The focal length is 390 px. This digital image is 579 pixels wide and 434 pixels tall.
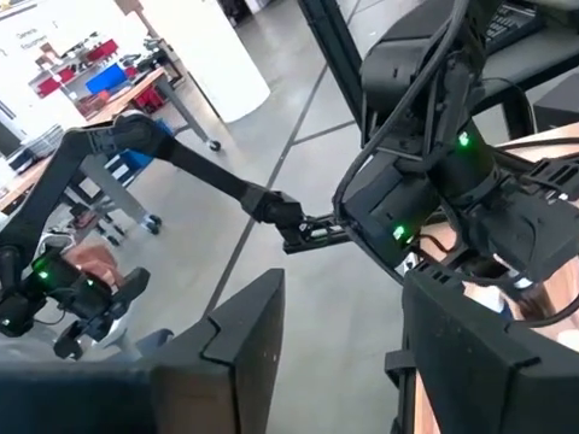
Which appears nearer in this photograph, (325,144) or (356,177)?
(356,177)

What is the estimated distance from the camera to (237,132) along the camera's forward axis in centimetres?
428.0

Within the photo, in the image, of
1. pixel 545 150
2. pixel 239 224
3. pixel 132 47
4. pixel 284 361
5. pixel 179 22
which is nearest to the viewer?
pixel 545 150

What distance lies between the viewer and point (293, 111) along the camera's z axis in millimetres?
3863

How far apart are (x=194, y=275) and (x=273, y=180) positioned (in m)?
0.925

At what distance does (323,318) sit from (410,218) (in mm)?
1548

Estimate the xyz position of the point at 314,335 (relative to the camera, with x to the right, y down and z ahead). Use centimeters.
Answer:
(11.2, 52.7, 173.1)

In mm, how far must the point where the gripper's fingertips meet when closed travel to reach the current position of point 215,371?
59

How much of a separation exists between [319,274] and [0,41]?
16.487ft

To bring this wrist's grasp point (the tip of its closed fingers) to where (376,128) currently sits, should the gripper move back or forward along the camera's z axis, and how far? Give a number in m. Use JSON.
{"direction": "forward", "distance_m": 0.207}

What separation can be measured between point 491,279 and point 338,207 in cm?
16.4

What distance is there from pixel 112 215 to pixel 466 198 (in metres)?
3.843

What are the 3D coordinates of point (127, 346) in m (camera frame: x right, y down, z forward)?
(-0.466, 0.374, 1.146)

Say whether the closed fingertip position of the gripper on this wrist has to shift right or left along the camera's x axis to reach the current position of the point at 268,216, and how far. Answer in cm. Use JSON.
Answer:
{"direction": "left", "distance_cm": 5.5}

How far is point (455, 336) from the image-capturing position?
0.073 metres

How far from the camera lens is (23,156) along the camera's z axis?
296.6 centimetres

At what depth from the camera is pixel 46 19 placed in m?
4.858

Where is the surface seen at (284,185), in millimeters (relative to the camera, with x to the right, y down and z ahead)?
(-35, -233, 2866)

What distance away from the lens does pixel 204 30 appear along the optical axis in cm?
399.7

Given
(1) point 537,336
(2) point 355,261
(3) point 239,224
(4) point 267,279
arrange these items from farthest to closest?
(3) point 239,224
(2) point 355,261
(4) point 267,279
(1) point 537,336

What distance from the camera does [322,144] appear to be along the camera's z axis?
3055 millimetres

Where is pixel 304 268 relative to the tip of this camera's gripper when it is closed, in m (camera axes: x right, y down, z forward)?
(0.069, 0.258, 2.009)

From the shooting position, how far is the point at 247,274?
233.6 centimetres

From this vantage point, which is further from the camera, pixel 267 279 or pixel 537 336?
pixel 267 279

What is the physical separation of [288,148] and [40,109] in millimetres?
1944

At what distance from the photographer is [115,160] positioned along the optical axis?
136.55 inches
